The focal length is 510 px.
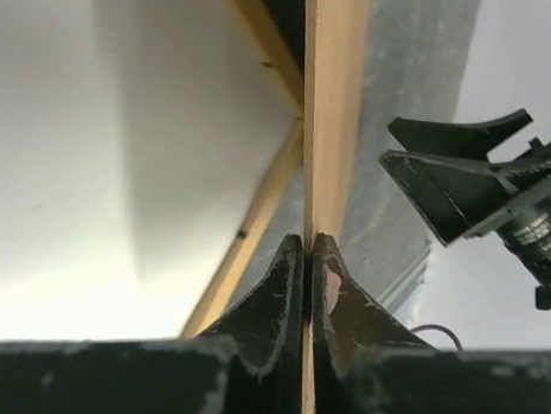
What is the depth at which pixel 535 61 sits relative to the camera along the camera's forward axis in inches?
25.69

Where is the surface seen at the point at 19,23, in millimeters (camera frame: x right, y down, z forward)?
(-86, -62, 175)

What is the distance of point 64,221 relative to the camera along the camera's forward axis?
0.218m

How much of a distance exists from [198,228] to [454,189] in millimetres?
185

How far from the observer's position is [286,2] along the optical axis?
29.3 cm

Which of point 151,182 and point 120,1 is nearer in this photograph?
point 120,1

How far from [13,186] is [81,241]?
0.043 meters

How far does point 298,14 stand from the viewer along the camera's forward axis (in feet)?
1.004

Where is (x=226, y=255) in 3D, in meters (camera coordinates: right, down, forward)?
(-0.030, 0.030, 0.328)

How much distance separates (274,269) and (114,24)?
0.142 m

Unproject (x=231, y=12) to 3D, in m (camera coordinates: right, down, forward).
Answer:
(-0.022, -0.099, 0.259)

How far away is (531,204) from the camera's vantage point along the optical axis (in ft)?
1.160

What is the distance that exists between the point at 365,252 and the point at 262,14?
33.3 centimetres

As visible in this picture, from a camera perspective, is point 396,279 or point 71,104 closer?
point 71,104

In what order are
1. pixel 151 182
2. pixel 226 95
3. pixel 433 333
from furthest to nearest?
1. pixel 433 333
2. pixel 226 95
3. pixel 151 182

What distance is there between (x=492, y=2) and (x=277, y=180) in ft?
1.662

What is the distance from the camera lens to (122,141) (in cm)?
22.9

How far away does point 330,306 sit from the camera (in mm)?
91

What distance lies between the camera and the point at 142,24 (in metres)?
0.216

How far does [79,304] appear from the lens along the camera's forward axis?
23.9 cm

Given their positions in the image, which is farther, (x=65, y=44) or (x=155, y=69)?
(x=155, y=69)

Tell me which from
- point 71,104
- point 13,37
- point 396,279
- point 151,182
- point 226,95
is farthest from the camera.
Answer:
point 396,279

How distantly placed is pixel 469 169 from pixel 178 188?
20.3 cm
